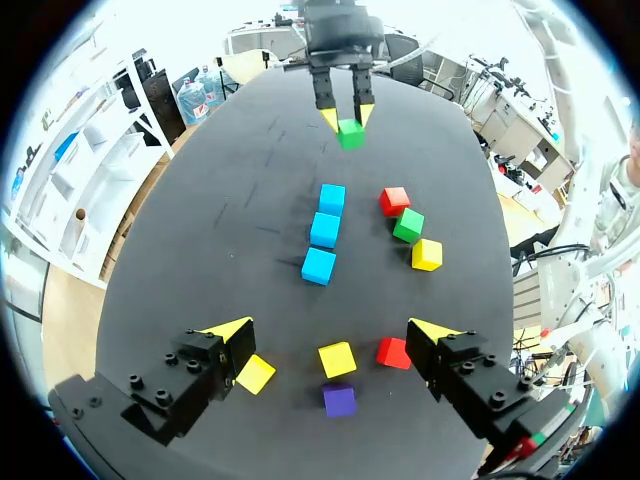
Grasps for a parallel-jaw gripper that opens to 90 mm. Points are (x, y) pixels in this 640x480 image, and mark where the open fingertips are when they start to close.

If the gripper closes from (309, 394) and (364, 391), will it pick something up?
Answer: Yes

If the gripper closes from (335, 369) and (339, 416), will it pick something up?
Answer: No

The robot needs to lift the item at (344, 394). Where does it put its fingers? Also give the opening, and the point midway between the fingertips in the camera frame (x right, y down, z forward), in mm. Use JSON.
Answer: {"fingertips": [[313, 399], [360, 392]], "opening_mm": 53, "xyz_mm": [9, 166, 186]}

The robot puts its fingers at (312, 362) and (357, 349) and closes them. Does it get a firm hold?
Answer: Yes

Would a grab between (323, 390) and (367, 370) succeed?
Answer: No

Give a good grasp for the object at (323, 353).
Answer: [[312, 364], [357, 350]]

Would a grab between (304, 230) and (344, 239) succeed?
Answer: Yes

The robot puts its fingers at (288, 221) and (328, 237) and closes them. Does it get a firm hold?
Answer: No

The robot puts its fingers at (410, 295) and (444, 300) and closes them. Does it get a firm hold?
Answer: No

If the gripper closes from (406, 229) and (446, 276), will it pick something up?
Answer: No

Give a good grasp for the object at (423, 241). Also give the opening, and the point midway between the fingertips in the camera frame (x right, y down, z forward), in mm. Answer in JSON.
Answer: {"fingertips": [[400, 255], [445, 260]], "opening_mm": 71, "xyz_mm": [126, 18, 262]}

